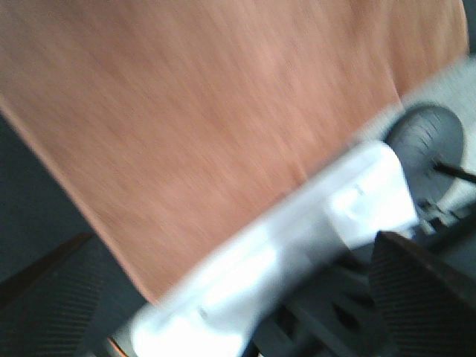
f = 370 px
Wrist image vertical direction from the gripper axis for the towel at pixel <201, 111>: up
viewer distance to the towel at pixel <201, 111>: 9 inches
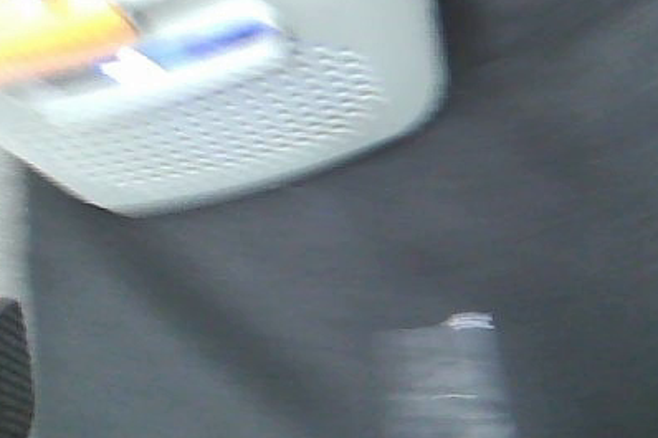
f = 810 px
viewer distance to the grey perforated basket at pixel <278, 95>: 15 inches
